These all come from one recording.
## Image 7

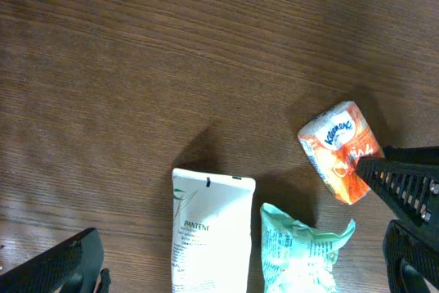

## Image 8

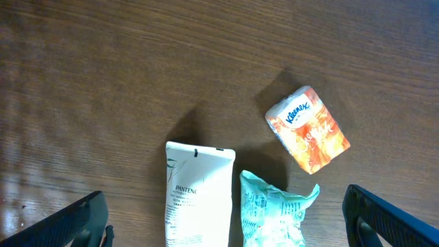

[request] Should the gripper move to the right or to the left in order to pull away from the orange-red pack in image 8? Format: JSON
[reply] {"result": "left"}
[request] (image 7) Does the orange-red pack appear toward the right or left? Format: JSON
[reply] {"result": "right"}
